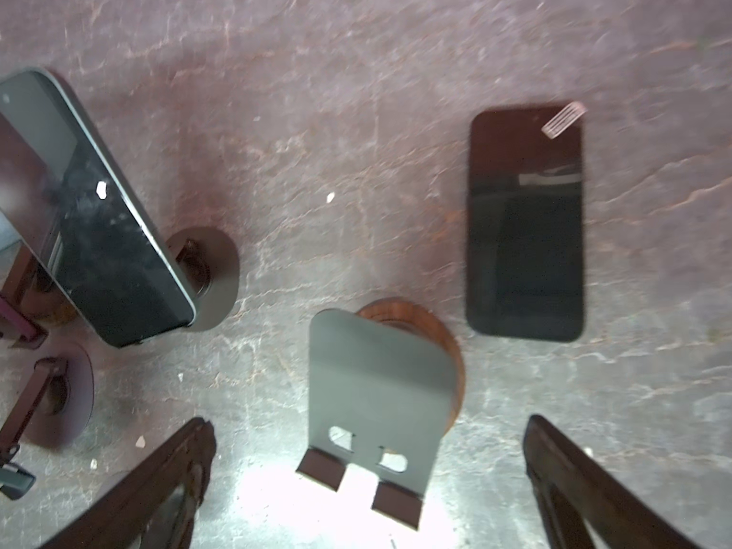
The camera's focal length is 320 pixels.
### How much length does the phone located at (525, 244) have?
14.7cm

